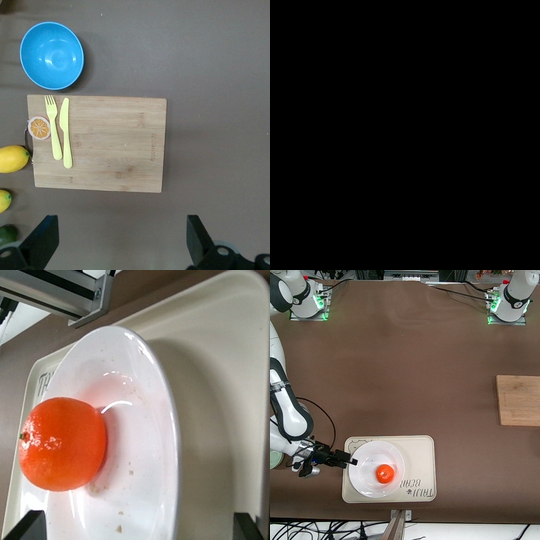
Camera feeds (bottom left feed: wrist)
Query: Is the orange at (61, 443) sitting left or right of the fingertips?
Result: That's left.
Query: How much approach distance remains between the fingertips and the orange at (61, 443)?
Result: I'd say 68 millimetres.
